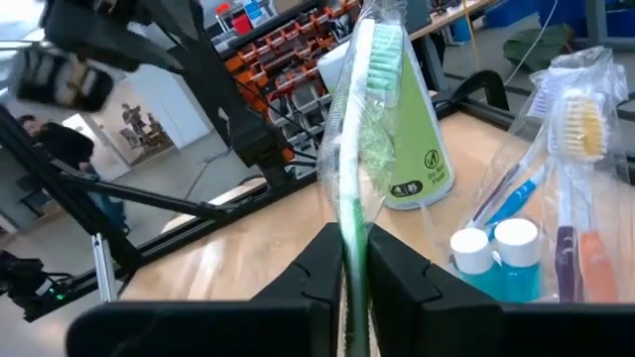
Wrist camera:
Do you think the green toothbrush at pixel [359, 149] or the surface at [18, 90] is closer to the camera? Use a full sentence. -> From the camera's viewpoint, the closer of the green toothbrush at pixel [359, 149] and the surface at [18, 90] is the green toothbrush at pixel [359, 149].
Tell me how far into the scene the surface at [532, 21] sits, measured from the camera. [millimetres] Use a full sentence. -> In camera coordinates, the surface at [532, 21] has a depth of 3183 mm.
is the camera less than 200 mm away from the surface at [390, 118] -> Yes.
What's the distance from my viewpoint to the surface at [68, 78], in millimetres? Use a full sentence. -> The surface at [68, 78] appears at a camera distance of 213 mm.
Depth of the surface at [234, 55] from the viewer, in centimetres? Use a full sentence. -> The estimated depth of the surface at [234, 55] from the camera is 217.1 cm.
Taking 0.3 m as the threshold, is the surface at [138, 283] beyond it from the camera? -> Yes.
